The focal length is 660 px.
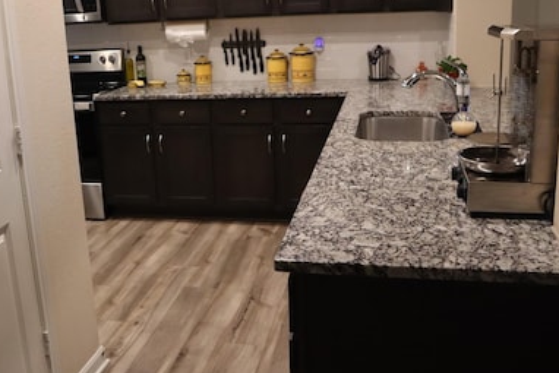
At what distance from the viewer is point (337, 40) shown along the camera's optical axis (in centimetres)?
469

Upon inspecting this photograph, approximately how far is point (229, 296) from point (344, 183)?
145 centimetres

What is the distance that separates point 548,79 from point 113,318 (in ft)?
7.59

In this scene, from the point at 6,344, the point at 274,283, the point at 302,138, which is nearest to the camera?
the point at 6,344

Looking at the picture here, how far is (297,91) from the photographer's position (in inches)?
167

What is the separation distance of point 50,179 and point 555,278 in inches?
64.5

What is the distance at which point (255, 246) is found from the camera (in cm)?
407

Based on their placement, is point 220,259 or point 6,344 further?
point 220,259

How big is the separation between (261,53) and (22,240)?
299cm

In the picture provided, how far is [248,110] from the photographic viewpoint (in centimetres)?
428

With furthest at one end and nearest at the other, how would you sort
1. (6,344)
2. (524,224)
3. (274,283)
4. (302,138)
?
(302,138) > (274,283) > (6,344) > (524,224)

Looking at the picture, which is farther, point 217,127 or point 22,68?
point 217,127

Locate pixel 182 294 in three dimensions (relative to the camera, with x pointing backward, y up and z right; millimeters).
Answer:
(-3425, -560, -505)

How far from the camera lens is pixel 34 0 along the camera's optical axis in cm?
216

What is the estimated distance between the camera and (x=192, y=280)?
3605mm

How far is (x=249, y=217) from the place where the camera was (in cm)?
454

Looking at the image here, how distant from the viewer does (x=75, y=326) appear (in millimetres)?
2499

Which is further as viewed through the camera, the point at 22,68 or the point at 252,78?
the point at 252,78

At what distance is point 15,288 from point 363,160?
128cm

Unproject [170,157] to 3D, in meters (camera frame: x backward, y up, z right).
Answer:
(-4.44, 0.20, -0.74)

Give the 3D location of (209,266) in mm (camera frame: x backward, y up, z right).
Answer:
(-3772, -457, -397)

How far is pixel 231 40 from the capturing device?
15.7ft

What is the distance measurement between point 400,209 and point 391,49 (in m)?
2.99
